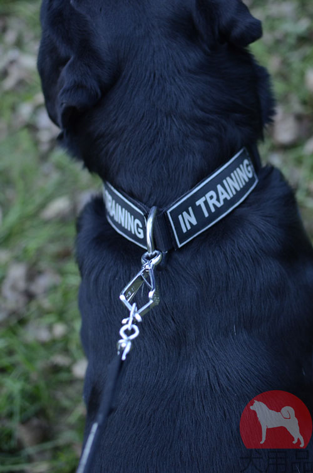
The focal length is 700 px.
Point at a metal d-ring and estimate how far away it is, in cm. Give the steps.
Position in the image: (151, 232)
Edge pixels: (149, 256), (152, 207)
Apparent size = √((152 − 149)² + (256 − 207)²) = 49 px
Actual size ≈ 5.1 cm
Distance = focal length × actual size / apparent size = 700 × 5.1 / 49 = 72.9 cm
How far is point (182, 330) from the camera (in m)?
0.74
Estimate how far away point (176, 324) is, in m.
0.74
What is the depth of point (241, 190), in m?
0.79
